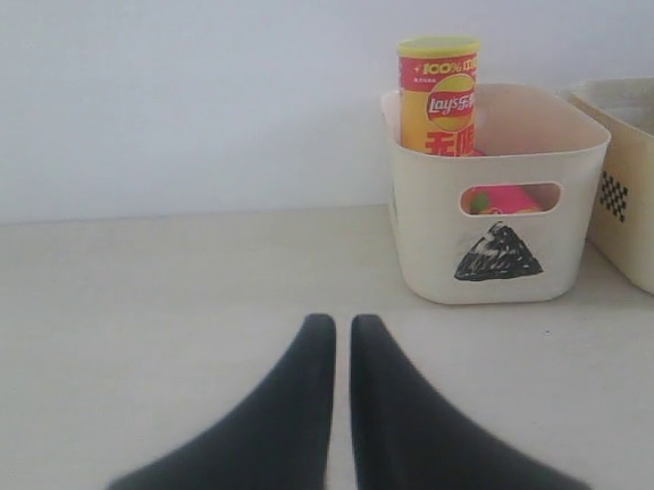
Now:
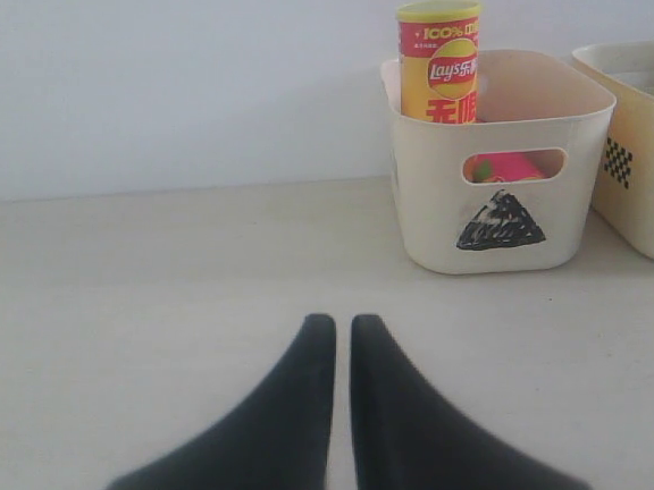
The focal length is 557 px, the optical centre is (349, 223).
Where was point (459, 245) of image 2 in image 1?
[457, 276]
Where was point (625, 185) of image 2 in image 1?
[620, 219]
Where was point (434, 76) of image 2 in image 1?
[433, 109]
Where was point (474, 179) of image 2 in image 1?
[471, 211]
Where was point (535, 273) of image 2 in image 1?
[532, 305]
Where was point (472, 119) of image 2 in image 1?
[470, 152]
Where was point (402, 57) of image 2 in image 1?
[402, 90]
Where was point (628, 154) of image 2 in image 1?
[623, 189]
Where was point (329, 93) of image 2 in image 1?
[330, 124]
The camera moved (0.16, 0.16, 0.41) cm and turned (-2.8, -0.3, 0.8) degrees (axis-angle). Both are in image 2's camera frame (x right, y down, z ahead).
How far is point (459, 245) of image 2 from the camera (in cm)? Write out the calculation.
In image 1: (457, 276)
Lens distortion: small
With the camera's turn undone = (457, 276) rotated by (2.8, 0.3, -0.8) degrees = (460, 247)
Shift in y = 247 - 245 = 2 px, too small to triangulate
Depth ≈ 47.0 cm
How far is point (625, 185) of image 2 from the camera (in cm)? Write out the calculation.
In image 1: (620, 219)
Lens distortion: small
With the camera's turn undone = (620, 219) rotated by (2.8, 0.3, -0.8) degrees = (624, 188)
Shift in y = 188 - 185 = 3 px, too small to triangulate
Depth ≈ 51.2 cm
